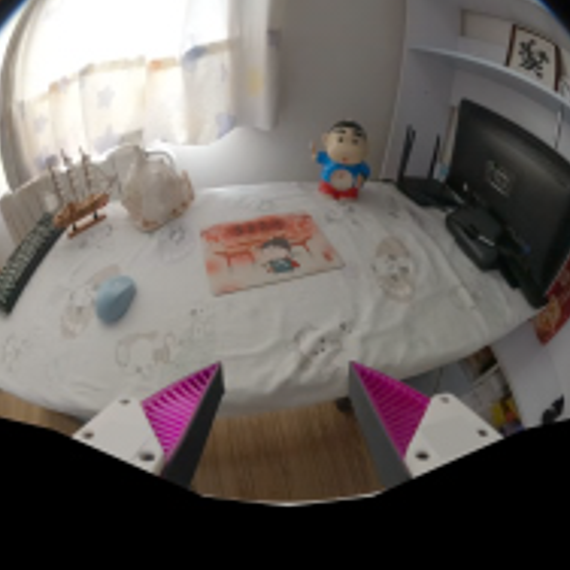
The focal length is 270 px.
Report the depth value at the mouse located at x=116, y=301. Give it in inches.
It's roughly 15 in from the lens.
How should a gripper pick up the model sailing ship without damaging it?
Grip it gently by the solid hull and avoid the thin masts and rigging.
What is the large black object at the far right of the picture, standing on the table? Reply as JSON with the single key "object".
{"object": "monitor"}
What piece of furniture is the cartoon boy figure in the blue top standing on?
The cloth-covered table
